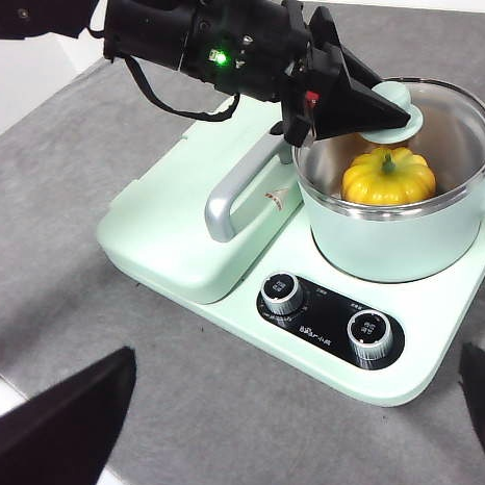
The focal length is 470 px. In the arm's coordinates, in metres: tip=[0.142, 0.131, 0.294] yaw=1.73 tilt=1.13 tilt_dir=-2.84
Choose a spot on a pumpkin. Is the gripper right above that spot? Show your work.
Pumpkin: at (388, 174)
Where the gripper would land: below the image
Gap right in the image ~ 0.034 m
Gap up in the image ~ 0.259 m
Image right, in the arm's axes = (cos(yaw), sin(yaw)) = (cos(1.73), sin(1.73)) = (-0.159, 0.987)
Image up, in the arm's axes = (-sin(yaw), cos(yaw)) = (-0.987, -0.159)
Move = gap right * image right + gap up * image up = 0.034 * (-0.159, 0.987) + 0.259 * (-0.987, -0.159) = (-0.261, -0.008) m
Target = tip + move = (0.142, 0.131) + (-0.261, -0.008) = (-0.119, 0.123) m
Distance to move = sqrt((-0.261)**2 + (-0.008)**2) = 0.261 m
Lined up (within 0.02 m)? 0.261 >= 0.02, so no
